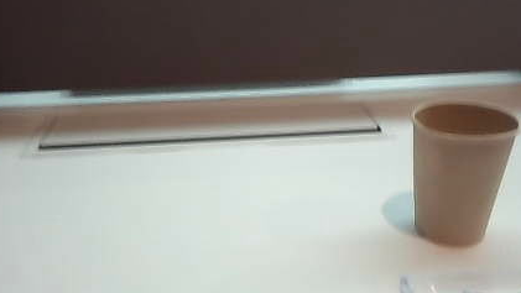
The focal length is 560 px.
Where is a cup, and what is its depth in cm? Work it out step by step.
Location: (456, 205)
Endpoints: (465, 103), (465, 245)
Apparent span = 245 − 103 = 142 px
Physical span ≈ 10.9 cm
Distance = focal length × physical span ÷ apparent span = 560 × 10.9 ÷ 142 = 43.0 cm
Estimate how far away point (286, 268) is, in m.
0.398
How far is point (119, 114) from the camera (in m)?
0.676
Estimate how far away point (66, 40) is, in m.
0.656
